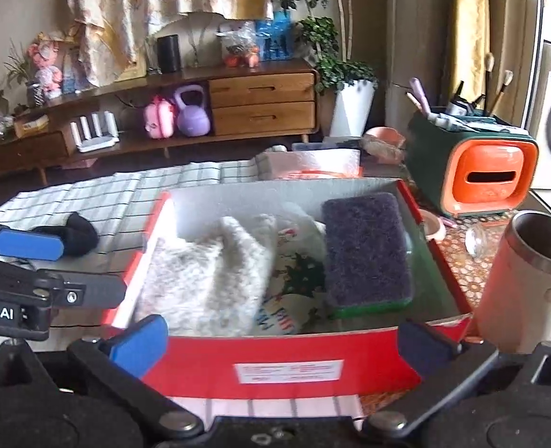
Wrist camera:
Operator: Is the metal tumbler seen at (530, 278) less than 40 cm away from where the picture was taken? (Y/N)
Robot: Y
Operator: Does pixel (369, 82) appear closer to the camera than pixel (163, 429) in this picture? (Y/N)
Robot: N
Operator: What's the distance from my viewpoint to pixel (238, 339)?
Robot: approx. 22.3 cm
